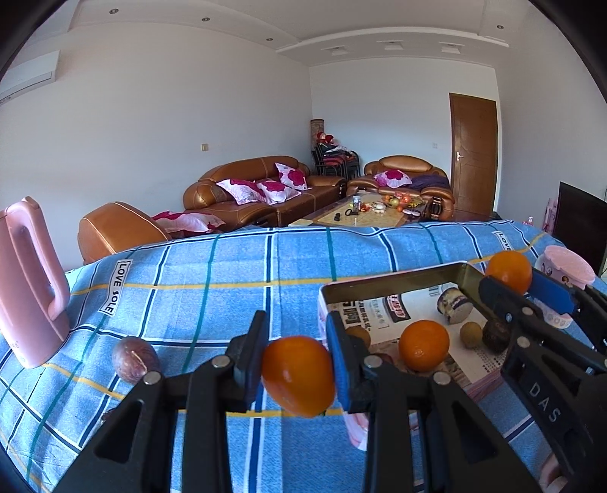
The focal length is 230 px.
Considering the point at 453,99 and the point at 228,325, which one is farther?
the point at 453,99

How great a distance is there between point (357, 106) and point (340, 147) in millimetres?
972

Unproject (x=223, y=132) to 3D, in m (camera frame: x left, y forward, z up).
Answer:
(0.898, 2.436, 1.554)

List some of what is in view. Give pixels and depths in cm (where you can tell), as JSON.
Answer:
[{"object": "pink tin", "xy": [382, 284], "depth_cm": 23.7}, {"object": "blue checked cloth", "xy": [228, 288], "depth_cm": 27.0}, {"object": "purple passion fruit", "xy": [135, 359], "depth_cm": 14.7}, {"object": "small orange fruit", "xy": [298, 376], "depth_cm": 8.9}, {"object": "pink kettle", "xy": [27, 281]}, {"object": "dark wrinkled fruit", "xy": [496, 335]}]

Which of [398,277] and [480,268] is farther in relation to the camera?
[480,268]

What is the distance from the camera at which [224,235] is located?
1.048 feet

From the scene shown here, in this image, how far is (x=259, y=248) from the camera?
29.8 cm

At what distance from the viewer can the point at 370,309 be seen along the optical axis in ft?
0.784

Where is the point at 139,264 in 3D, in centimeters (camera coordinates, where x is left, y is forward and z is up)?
(23.1, 28.6, -0.8)

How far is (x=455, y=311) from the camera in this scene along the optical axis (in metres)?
0.194

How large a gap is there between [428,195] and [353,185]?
1085mm

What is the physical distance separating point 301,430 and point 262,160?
3.079 metres

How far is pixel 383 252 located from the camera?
0.282 meters

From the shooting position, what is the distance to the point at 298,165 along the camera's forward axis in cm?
329.7

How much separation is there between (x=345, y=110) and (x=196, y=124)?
9.103 ft

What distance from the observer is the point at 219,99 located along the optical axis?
2.229 m

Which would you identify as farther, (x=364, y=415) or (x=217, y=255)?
(x=217, y=255)

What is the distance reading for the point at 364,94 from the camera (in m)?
3.258
